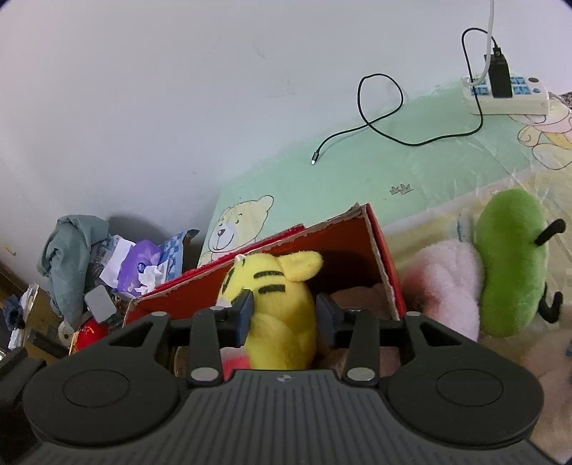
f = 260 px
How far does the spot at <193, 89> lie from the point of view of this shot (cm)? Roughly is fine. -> 46 cm
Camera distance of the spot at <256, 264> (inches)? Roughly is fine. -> 6 in
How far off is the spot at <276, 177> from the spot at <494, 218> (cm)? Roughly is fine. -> 43 cm
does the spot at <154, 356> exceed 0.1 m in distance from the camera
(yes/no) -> no
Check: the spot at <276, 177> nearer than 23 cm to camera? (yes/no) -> no
